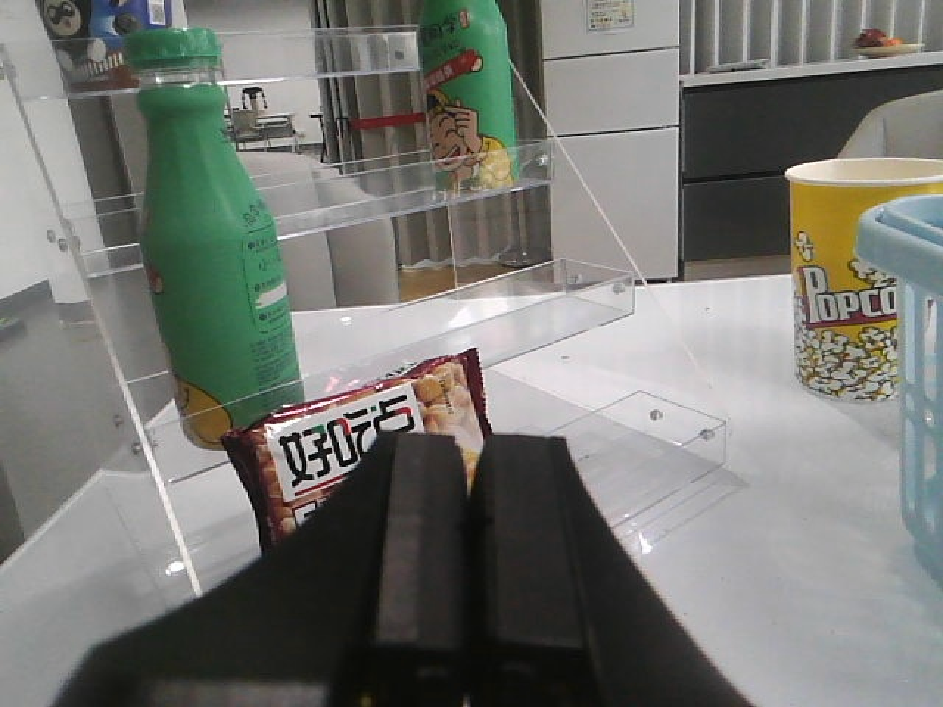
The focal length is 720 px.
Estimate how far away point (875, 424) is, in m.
0.536
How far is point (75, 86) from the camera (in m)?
0.436
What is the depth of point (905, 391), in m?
0.378
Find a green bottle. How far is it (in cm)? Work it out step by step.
Location: (214, 251)
Endpoints: (140, 248), (273, 219)
Apparent span = √((273 - 140)² + (248 - 219)²) = 136 px
Actual span ≈ 6.4 cm
Distance = focal length · actual span / apparent span = 720 · 6.4 / 136 = 33.9 cm
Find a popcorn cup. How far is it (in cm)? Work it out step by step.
Location: (855, 282)
Endpoints: (864, 158), (864, 399)
Apparent span = 399 - 158 = 241 px
Actual span ≈ 19.7 cm
Distance = focal length · actual span / apparent span = 720 · 19.7 / 241 = 58.9 cm
